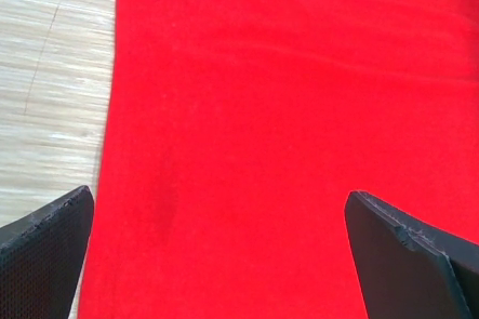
<question>Is the red cloth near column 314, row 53 located on the left relative to the gripper in this image? Yes or no?</question>
<answer>No</answer>
<question>how far forward must the claw go to be level with the red cloth
(Unit: inches) Number only.</question>
<answer>10.6</answer>
